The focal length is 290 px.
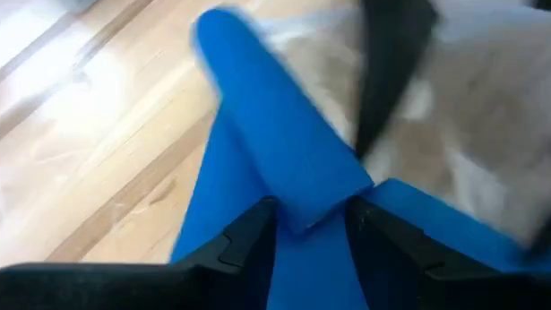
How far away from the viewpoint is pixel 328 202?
0.372 ft

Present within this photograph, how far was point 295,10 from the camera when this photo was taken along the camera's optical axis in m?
0.18

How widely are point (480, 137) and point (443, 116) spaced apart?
18 mm

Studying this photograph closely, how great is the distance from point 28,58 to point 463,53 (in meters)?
0.30

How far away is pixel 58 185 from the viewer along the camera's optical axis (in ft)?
0.56

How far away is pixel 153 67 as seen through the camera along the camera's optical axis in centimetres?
19.0

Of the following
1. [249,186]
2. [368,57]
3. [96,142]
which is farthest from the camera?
[96,142]

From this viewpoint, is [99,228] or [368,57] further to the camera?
[99,228]

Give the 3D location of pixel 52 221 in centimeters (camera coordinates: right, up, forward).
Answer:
(-12.6, -3.8, 16.1)

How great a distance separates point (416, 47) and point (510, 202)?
7.5cm

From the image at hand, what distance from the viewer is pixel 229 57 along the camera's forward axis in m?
0.14

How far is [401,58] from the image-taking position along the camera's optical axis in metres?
0.11

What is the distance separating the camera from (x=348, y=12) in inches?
6.78

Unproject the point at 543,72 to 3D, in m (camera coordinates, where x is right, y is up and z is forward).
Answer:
(0.124, 0.038, 0.133)

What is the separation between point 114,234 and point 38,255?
0.152 ft

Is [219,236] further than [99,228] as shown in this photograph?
No

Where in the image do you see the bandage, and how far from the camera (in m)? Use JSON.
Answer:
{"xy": [314, 196], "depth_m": 0.115}

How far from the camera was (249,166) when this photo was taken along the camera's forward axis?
13.6 cm
